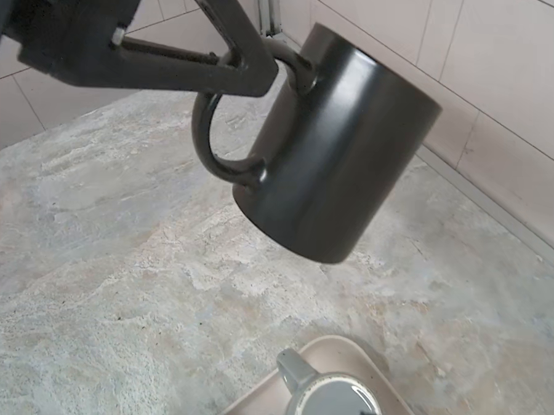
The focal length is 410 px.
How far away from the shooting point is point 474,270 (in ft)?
1.34

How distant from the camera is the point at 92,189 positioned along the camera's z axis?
50.1 cm

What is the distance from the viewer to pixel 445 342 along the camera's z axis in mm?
367

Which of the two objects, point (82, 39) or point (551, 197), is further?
point (551, 197)

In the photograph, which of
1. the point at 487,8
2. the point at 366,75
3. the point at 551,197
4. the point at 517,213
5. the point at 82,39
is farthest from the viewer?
the point at 517,213

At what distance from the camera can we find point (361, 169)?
0.20 m

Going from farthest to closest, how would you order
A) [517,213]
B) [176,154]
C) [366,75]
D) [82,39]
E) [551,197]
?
[176,154]
[517,213]
[551,197]
[366,75]
[82,39]

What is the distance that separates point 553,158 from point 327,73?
331 millimetres

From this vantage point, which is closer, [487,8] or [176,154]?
[487,8]

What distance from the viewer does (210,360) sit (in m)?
0.37

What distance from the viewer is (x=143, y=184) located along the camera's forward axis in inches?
19.70

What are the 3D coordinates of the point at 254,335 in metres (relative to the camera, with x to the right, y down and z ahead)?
(-0.018, 0.111, 0.384)

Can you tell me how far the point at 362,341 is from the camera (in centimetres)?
37.4

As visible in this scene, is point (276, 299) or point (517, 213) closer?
point (276, 299)

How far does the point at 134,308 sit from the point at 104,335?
3.2 centimetres

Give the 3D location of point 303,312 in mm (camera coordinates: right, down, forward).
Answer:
(27, 94, 395)

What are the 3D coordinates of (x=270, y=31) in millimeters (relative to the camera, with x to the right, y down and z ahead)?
(-9, -283, 719)

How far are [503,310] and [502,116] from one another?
19.2 centimetres

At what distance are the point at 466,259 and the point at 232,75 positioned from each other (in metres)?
0.34

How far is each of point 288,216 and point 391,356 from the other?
21.8cm

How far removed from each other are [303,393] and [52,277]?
30.3cm

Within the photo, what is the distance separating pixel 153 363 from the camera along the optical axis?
0.38 m

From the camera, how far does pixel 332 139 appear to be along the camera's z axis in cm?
19.4
